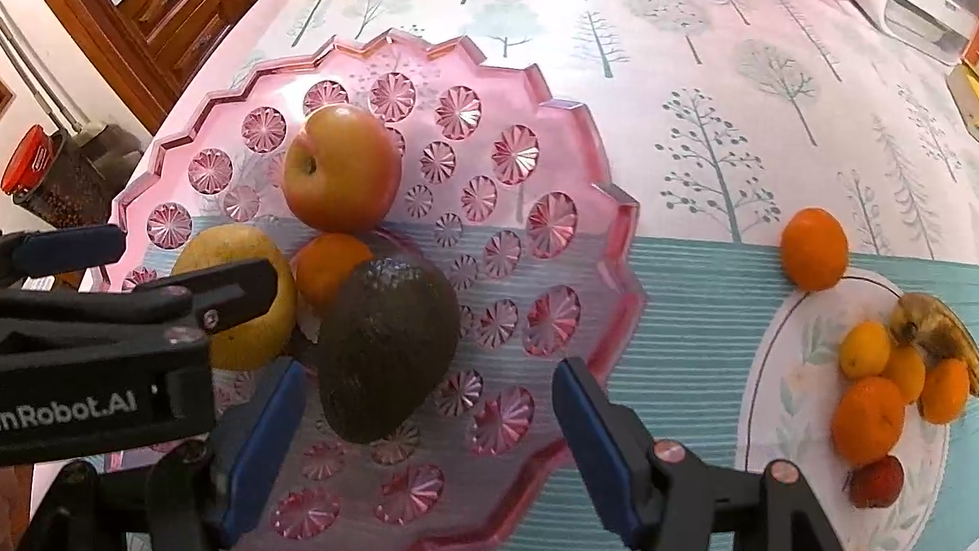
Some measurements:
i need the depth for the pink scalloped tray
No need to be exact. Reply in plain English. The pink scalloped tray sits about 0.20 metres away.
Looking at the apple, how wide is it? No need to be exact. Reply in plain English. 0.06 metres or so.
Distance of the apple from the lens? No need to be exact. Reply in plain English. Its depth is about 0.19 metres.
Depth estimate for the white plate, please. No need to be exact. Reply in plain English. The depth is 0.16 metres.
